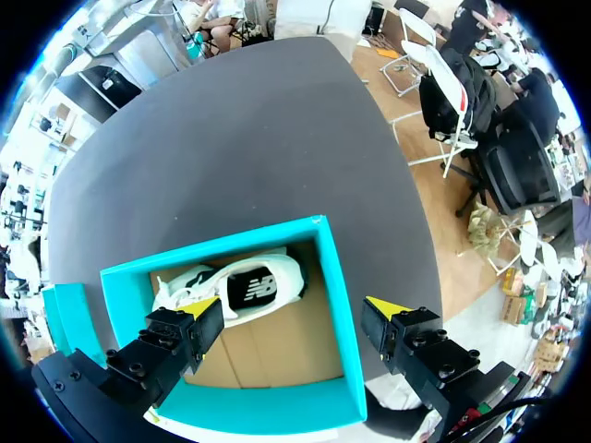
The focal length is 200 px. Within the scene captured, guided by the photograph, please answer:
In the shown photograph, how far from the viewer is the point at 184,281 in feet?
0.897

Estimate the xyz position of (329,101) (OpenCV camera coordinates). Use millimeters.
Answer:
(81, -285, 378)

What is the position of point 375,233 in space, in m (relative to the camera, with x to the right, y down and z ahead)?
(0.148, 0.014, 0.332)

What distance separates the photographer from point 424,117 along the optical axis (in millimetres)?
749

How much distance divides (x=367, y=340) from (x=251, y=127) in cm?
48.6

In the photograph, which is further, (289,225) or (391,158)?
(391,158)

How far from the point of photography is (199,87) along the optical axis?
407 mm

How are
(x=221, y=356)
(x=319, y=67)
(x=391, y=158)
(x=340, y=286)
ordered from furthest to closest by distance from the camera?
(x=319, y=67)
(x=391, y=158)
(x=221, y=356)
(x=340, y=286)

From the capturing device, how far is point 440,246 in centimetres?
103.6

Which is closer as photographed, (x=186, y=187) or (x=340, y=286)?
(x=340, y=286)

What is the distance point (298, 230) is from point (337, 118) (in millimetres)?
299

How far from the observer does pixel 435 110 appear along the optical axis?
0.624 m

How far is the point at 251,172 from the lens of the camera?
0.358 m

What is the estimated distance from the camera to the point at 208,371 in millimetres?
297

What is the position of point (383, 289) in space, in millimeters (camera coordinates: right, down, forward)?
(164, 115, 317)

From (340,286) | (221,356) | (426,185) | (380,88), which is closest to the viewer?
(340,286)

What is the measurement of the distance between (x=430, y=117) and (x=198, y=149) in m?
1.027

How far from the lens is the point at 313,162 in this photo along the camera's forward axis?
35.6 cm

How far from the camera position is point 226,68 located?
1.358 ft

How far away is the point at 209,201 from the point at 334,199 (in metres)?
0.238

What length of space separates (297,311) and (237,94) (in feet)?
1.651

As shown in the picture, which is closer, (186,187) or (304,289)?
(304,289)

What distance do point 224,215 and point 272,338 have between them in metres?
0.241
